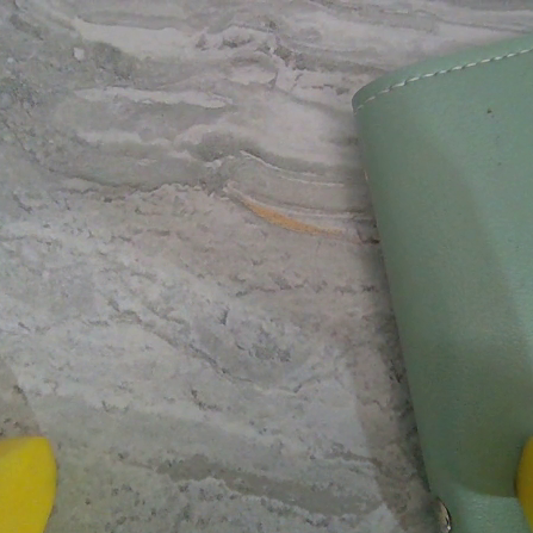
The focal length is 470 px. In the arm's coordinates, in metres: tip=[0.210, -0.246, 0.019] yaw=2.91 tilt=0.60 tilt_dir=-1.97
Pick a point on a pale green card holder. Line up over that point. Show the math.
Pale green card holder: pixel (509, 152)
Going straight down, the gripper lands at: (284, 456)
Offset right in the image ≈ 0.041 m
Offset up in the image ≈ 0.060 m
Image right, in the arm's axes = (cos(yaw), sin(yaw)) = (cos(2.91), sin(2.91)) = (-0.973, 0.230)
Image up, in the arm's axes = (-sin(yaw), cos(yaw)) = (-0.230, -0.973)
Move = offset right × image right + offset up × image up = 0.041 × (-0.973, 0.230) + 0.060 × (-0.230, -0.973) = (-0.054, -0.049) m
Goal = tip + move = (0.210, -0.246) + (-0.054, -0.049) = (0.156, -0.295) m
Distance to move = √((-0.054)² + (-0.049)²) = 0.073 m
Lined up already (within 0.02 m)? 0.073 ≥ 0.02, so no
